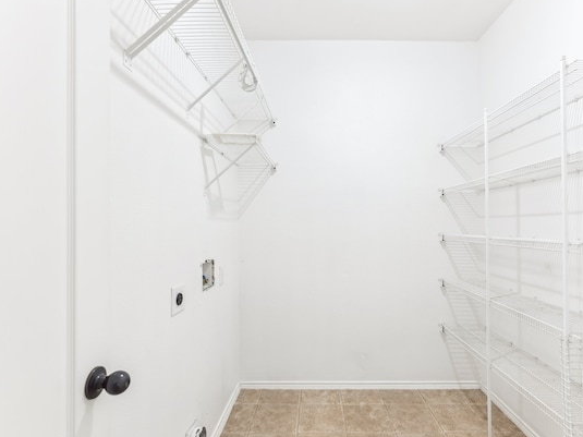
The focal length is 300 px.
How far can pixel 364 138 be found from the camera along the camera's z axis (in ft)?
7.89

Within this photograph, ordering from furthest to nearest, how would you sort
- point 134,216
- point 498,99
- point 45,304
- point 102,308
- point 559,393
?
point 498,99, point 559,393, point 134,216, point 102,308, point 45,304

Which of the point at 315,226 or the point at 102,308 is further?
the point at 315,226

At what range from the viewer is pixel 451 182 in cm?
234

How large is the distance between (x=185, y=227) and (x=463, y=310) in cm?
213

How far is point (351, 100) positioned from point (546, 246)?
166 centimetres

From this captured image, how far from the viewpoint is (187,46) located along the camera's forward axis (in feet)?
4.78

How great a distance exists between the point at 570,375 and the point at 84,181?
1.83 metres

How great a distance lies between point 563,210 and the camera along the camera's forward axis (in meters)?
1.23

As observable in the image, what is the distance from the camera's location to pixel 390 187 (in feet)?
7.76

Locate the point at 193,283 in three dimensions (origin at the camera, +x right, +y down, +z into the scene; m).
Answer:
(-0.49, 0.33, 1.53)

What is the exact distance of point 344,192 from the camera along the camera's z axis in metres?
2.39

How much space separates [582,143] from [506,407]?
1.73m

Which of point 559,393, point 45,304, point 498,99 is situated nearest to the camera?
point 45,304

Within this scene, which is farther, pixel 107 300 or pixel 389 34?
pixel 389 34

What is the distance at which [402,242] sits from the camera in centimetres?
235

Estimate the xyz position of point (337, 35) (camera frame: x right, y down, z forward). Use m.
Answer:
(0.36, -1.42, 2.37)

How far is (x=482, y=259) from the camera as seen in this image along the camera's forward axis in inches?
89.3

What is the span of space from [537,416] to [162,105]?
260 cm

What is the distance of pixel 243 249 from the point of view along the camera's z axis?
2.43 metres

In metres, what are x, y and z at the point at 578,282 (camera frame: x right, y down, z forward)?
(1.43, 0.32, 1.43)

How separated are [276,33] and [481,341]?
9.16 ft

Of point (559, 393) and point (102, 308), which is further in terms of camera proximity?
point (559, 393)
